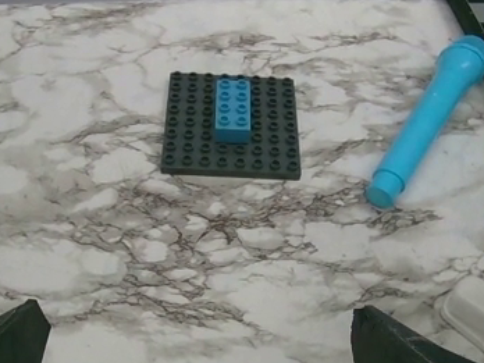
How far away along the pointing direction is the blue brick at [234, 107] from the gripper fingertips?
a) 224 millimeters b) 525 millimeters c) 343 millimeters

c) 343 millimeters

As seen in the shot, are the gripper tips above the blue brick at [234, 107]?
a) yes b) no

b) no

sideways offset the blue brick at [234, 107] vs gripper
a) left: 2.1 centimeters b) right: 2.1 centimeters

b) right: 2.1 centimeters

